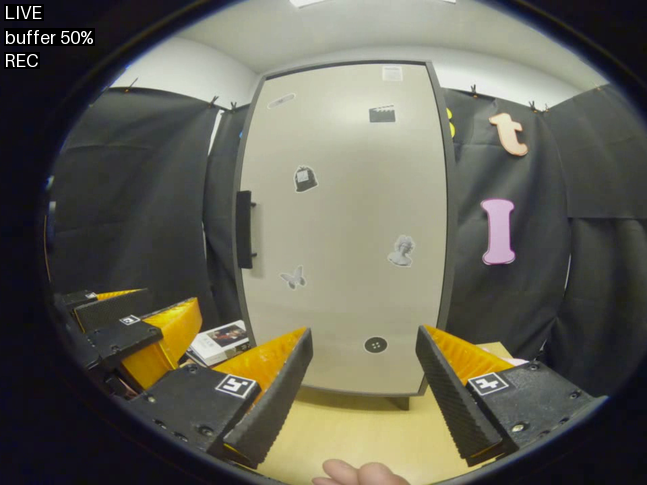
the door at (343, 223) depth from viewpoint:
34.9 centimeters
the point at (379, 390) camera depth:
36.2 centimeters
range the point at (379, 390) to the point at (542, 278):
93.5 centimeters
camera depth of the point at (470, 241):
74.6 centimeters
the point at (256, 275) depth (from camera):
40.5 centimeters
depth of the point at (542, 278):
58.8 centimeters
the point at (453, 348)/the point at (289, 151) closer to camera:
the point at (453, 348)
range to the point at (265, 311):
40.7 centimeters
